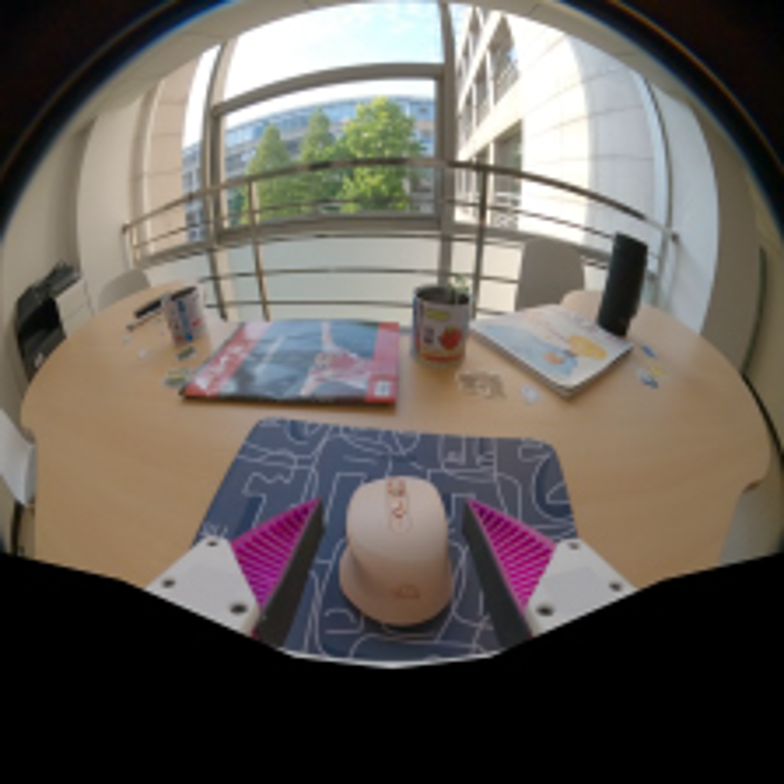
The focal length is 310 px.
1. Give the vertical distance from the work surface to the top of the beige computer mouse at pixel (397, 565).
roughly 5.2 cm
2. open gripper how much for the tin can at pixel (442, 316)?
roughly 6.4 cm
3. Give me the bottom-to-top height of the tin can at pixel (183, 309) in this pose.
roughly 8.4 cm
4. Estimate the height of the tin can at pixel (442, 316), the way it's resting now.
roughly 8.3 cm
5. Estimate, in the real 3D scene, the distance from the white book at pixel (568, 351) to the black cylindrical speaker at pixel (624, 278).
roughly 24.7 cm
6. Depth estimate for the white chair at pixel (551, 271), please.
roughly 112.2 cm
